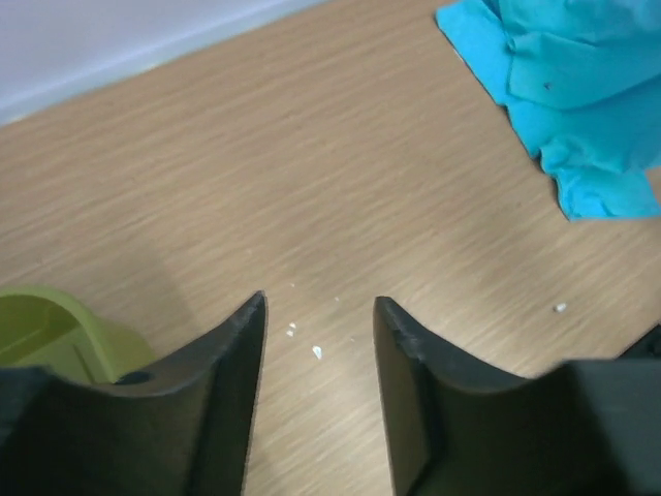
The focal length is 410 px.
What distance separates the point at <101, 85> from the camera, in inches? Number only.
22.9
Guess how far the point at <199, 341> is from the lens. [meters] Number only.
0.097
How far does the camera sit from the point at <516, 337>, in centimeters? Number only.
54.2
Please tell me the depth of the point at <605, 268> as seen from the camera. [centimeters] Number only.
59.0
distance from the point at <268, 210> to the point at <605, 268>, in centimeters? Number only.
49.8
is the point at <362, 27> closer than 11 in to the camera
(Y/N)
N
